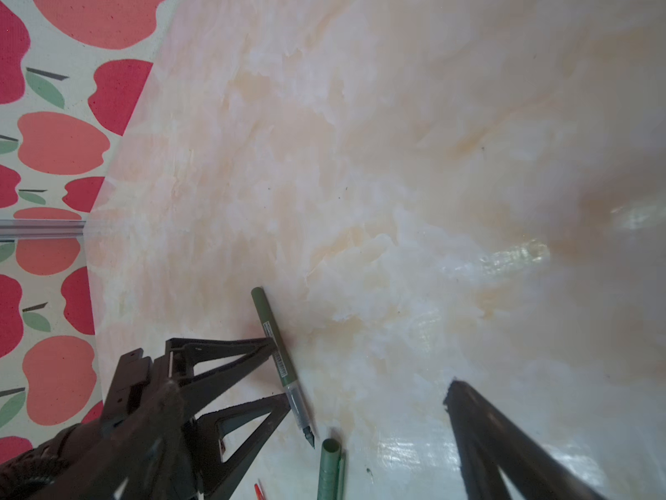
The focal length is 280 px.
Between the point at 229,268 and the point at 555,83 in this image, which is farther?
the point at 229,268

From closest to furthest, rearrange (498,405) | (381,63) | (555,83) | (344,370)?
(555,83) < (498,405) < (381,63) < (344,370)

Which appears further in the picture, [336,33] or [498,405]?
[336,33]

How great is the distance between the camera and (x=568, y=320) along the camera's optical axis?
4.97 inches

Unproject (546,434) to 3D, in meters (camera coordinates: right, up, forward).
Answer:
(0.093, -0.076, 0.134)

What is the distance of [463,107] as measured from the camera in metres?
0.144

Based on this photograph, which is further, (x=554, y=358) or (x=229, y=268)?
(x=229, y=268)

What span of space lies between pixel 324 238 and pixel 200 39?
0.272 m

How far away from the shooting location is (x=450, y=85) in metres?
0.147

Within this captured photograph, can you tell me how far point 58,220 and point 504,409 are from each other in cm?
101.1

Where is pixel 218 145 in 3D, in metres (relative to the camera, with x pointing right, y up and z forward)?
(-0.121, 0.104, 0.283)

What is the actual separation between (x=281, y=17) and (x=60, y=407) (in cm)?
90.4

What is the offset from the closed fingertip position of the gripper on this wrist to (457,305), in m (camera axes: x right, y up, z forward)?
(0.072, 0.019, 0.057)

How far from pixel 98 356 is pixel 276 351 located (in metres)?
0.696

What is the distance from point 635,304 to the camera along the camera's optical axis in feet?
0.376

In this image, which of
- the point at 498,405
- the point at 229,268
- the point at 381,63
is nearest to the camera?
the point at 498,405

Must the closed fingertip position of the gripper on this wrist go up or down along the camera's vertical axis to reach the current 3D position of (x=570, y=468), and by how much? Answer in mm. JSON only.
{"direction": "down", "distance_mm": 41}

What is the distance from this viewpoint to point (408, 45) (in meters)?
0.158

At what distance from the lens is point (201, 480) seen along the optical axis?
0.601 feet

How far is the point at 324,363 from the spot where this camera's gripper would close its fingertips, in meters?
0.120

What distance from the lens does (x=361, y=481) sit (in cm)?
19.8

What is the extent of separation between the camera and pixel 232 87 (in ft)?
0.863

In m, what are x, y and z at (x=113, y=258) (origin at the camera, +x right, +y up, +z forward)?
(-0.449, -0.016, 0.541)

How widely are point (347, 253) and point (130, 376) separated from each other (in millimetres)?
159

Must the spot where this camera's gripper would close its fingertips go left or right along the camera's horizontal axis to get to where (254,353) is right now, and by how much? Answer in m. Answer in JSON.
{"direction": "left", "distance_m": 0.050}

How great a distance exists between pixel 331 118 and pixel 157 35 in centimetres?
38.0

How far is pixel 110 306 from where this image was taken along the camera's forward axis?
22.52 inches
